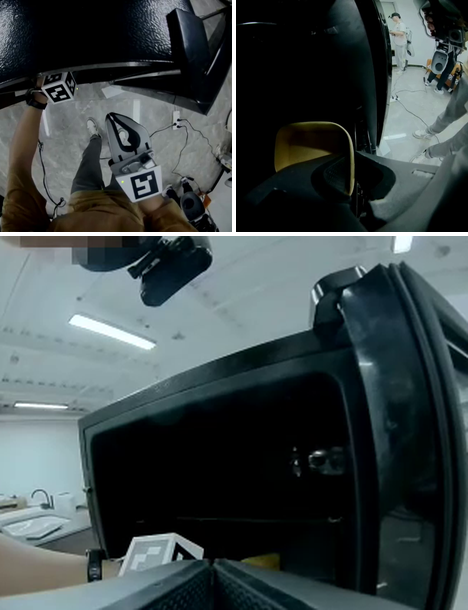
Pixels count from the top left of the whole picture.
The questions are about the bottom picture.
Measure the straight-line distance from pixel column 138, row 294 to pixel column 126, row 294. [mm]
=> Around 130 mm.
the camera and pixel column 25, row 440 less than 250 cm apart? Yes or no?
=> No
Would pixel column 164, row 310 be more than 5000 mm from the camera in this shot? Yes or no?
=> No
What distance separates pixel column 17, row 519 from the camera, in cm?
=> 82.9 cm or so.
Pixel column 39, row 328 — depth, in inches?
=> The depth is 82.4 in.
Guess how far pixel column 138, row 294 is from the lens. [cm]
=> 218.5 cm, roughly.
